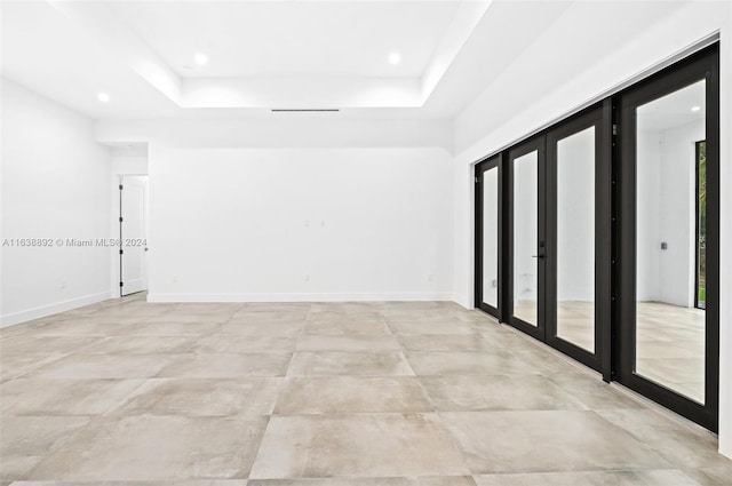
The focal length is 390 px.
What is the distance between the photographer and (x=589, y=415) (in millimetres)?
2805

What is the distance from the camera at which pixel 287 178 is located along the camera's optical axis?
26.4ft

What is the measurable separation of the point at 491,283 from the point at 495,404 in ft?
12.5

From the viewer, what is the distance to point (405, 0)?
485 cm

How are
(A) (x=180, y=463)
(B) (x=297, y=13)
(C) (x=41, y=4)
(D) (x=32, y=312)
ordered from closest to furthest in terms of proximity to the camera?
(A) (x=180, y=463), (C) (x=41, y=4), (B) (x=297, y=13), (D) (x=32, y=312)

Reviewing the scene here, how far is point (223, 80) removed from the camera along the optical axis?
7.15m

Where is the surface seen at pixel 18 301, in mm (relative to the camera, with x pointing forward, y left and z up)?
(6094, 5401, -908)

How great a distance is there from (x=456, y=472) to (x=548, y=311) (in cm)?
303

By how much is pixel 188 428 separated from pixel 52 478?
28.5 inches

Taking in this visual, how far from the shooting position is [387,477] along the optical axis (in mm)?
2082

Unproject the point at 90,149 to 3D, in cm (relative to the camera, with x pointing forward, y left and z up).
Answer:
(788, 553, 189)

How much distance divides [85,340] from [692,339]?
21.4 feet

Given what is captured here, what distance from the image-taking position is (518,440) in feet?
8.09

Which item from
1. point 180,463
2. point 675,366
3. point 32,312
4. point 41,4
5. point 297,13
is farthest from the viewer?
point 32,312

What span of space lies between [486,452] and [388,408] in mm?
816

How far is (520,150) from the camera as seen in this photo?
17.8 ft

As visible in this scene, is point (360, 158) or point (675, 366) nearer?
point (675, 366)

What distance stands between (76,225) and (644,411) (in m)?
8.96

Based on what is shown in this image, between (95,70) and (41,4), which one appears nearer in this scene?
(41,4)

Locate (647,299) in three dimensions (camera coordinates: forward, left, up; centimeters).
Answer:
(328, -236, -47)

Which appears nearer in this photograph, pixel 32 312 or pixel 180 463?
pixel 180 463

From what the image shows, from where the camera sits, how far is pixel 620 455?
2.29 metres

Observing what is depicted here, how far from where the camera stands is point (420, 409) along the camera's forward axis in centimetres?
292
